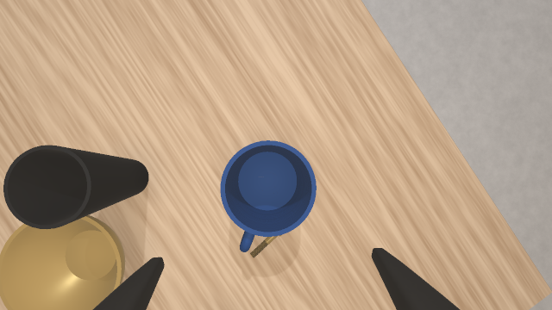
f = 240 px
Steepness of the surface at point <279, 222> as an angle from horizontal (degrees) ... 89°
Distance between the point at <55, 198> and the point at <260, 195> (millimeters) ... 200mm
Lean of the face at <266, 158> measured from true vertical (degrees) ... 90°
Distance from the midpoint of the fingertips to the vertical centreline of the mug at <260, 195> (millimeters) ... 14mm
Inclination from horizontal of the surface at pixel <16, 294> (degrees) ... 71°
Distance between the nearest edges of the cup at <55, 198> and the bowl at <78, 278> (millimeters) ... 15mm
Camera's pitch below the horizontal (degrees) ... 87°
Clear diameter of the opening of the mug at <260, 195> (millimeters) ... 79mm
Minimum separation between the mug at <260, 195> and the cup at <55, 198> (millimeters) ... 98mm
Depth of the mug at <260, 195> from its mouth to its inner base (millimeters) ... 85mm
